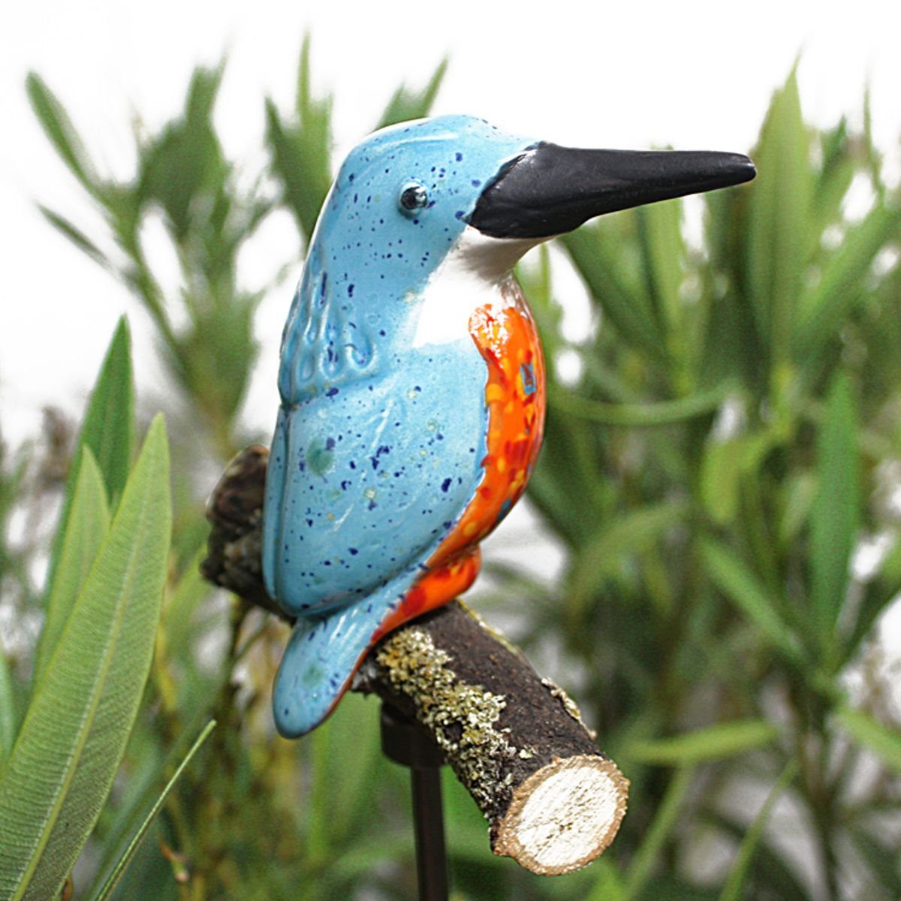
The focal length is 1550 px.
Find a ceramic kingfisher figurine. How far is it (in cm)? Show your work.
Pixel: (420, 377)
Edges: (276, 724), (524, 138)
Apparent size = √((524 − 276)² + (724 − 138)²) = 636 px
Real size ≈ 14.1 cm
Depth = focal length × real size / apparent size = 1550 × 14.1 / 636 = 34.4 cm
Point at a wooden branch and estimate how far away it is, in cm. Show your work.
Pixel: (461, 706)
Edges: (216, 489), (613, 835)
Apparent size = √((613 − 216)² + (835 − 489)²) = 527 px
Real size ≈ 11.6 cm
Depth = focal length × real size / apparent size = 1550 × 11.6 / 527 = 34.1 cm
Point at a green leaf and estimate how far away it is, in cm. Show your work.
Pixel: (778, 220)
Edges: (773, 360), (794, 68)
Apparent size = √((794 − 773)² + (360 − 68)²) = 293 px
Real size ≈ 9.5 cm
Depth = focal length × real size / apparent size = 1550 × 9.5 / 293 = 50.3 cm
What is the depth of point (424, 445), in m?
0.339
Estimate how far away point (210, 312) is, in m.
0.685
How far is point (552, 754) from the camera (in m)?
0.324
